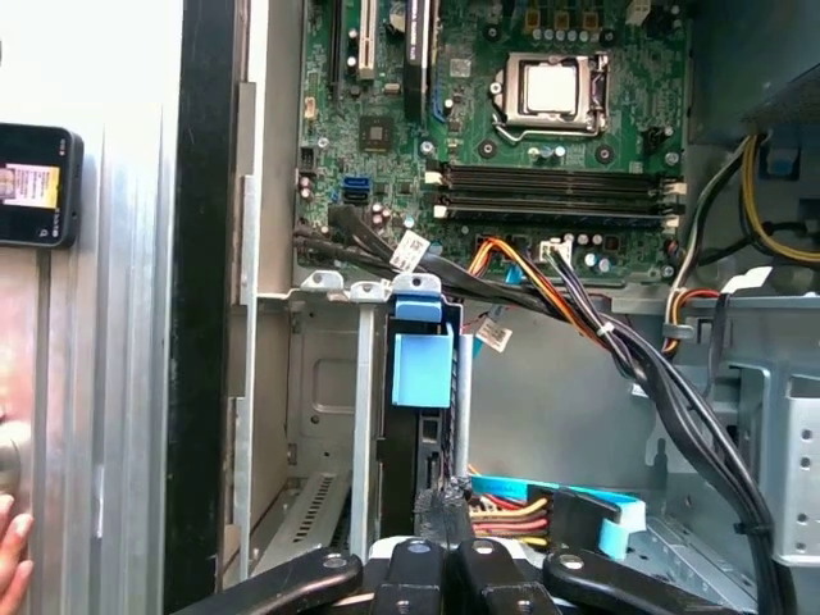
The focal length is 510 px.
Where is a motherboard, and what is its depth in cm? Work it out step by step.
Pixel: (522, 122)
Endpoints: (302, 134), (683, 144)
Apparent size = sqrt((683 - 302)^2 + (144 - 134)^2) = 381 px
Physical size ≈ 24.4 cm
Depth = focal length * physical size / apparent size = 510 * 24.4 / 381 = 32.7 cm
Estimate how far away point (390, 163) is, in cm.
32.1
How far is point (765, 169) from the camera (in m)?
0.332
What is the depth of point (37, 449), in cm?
34.3
